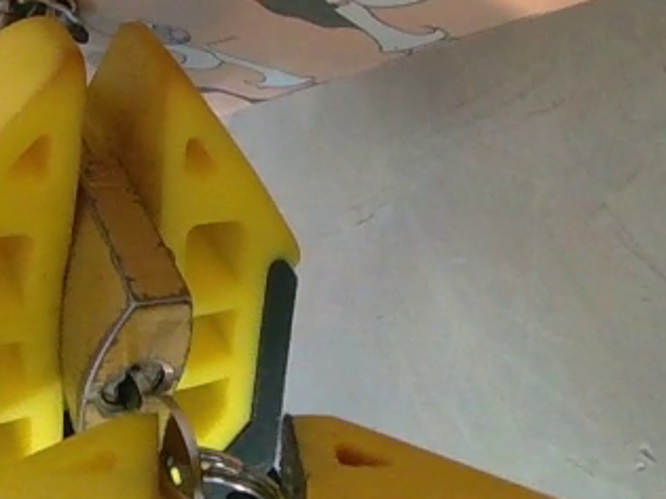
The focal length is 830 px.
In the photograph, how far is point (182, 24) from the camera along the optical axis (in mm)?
167

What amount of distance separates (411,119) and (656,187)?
7.2 cm

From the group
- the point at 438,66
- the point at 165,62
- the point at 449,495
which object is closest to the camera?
the point at 449,495

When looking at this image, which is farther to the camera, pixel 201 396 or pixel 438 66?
pixel 438 66

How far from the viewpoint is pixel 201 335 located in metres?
0.119

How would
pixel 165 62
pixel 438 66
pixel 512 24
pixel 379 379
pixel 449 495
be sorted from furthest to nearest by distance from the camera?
pixel 379 379 > pixel 438 66 > pixel 512 24 > pixel 165 62 > pixel 449 495

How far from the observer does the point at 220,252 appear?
4.62 inches

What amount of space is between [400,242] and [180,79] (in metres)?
0.136

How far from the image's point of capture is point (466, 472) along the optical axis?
80mm

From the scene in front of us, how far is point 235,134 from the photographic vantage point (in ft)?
1.003

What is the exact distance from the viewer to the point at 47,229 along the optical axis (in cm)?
9.7

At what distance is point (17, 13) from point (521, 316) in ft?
0.423

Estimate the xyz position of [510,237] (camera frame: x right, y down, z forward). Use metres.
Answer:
(0.040, -0.003, 0.200)

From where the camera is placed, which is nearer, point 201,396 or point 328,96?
point 201,396

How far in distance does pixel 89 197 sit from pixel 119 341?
1.9 centimetres

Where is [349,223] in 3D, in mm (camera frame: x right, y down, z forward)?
(5, -8, 252)

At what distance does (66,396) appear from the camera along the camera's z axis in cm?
10.4

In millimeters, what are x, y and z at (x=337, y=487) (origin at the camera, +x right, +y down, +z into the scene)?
(0, 20, 76)

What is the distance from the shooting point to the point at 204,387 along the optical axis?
0.403 ft

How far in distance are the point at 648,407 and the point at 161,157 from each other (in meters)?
0.118

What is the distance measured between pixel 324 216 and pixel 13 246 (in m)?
0.170

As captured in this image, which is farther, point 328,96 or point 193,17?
point 328,96

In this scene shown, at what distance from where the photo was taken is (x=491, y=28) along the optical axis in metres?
0.193
